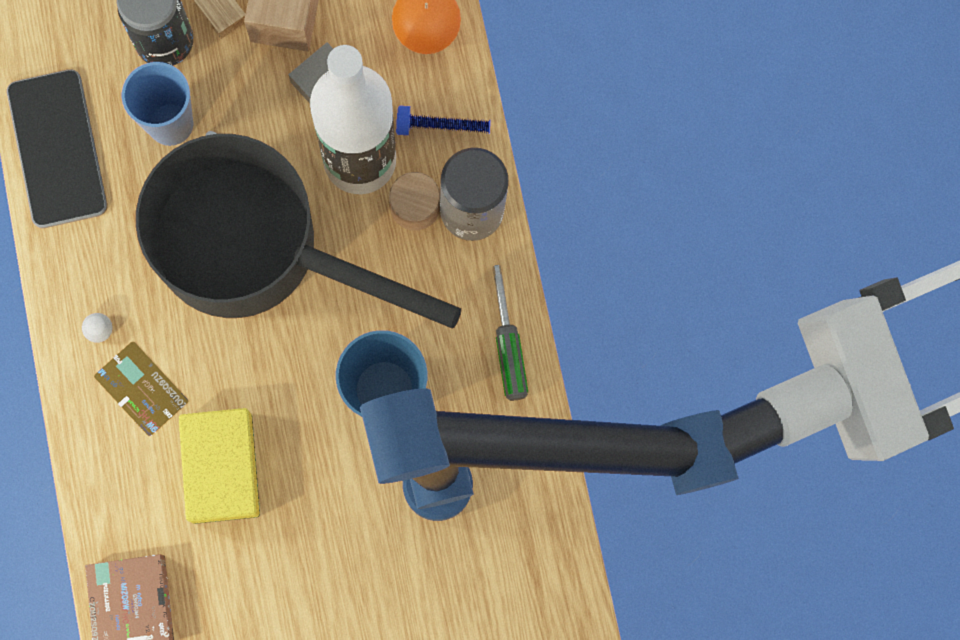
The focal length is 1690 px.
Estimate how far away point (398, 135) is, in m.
1.769
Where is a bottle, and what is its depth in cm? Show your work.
Pixel: (354, 123)
Edge pixels: (314, 123), (392, 116)
Size in pixels = sqrt((392 - 314)^2 + (123 - 116)^2) = 78 px
Real size: about 7.3 cm
Depth = focal length * real size / size in pixels = 1690 * 7.3 / 78 = 158.2 cm
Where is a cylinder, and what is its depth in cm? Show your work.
Pixel: (414, 201)
Edge pixels: (414, 172), (414, 230)
Size in pixels = 230 - 172 = 58 px
Real size: about 5.9 cm
Depth = focal length * real size / size in pixels = 1690 * 5.9 / 58 = 171.9 cm
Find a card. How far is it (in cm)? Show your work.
Pixel: (141, 388)
Edge pixels: (113, 358), (169, 419)
Size in pixels = sqrt((169 - 113)^2 + (419 - 358)^2) = 83 px
Real size: about 8.5 cm
Depth = focal length * real size / size in pixels = 1690 * 8.5 / 83 = 173.1 cm
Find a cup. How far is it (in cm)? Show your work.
Pixel: (378, 368)
Edge pixels: (337, 386), (418, 350)
Size in pixels = sqrt((418 - 337)^2 + (386 - 350)^2) = 89 px
Real size: about 8.6 cm
Depth = focal length * real size / size in pixels = 1690 * 8.6 / 89 = 163.3 cm
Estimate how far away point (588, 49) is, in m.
2.735
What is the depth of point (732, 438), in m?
1.371
